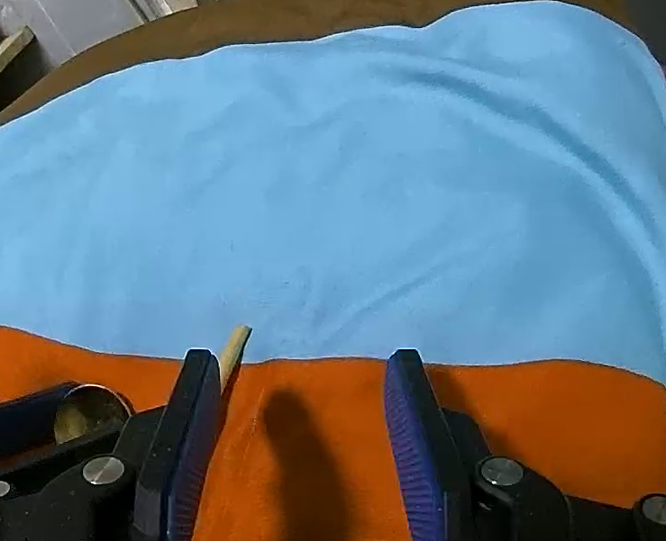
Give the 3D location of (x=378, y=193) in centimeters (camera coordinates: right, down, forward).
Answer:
(1.4, -2.3, 16.9)

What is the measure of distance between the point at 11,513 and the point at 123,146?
0.639 feet

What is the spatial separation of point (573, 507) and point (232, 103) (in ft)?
0.640

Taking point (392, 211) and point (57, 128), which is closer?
point (392, 211)

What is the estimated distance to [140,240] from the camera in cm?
19.7

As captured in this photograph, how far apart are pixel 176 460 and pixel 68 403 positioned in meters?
0.094

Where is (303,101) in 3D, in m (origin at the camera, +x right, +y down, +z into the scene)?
(-0.011, -0.064, 0.203)

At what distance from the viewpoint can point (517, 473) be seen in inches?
3.17

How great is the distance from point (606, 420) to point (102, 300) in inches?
6.55

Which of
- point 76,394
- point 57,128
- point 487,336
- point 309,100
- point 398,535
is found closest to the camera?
point 398,535

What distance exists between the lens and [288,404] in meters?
0.143

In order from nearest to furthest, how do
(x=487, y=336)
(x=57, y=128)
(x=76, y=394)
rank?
(x=487, y=336), (x=76, y=394), (x=57, y=128)

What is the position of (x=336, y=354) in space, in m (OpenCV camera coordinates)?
(0.001, 0.022, 0.146)

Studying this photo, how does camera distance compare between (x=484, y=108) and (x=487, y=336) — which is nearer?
(x=487, y=336)

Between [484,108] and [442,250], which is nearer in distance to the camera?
[442,250]

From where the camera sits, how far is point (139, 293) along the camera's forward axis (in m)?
0.184

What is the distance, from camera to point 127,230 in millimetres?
202

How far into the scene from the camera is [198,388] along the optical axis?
10.3 cm

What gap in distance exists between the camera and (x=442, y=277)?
0.487 feet

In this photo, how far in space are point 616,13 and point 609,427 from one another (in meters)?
0.169

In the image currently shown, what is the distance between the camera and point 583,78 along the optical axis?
0.546ft

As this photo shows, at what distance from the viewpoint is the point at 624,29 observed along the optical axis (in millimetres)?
182
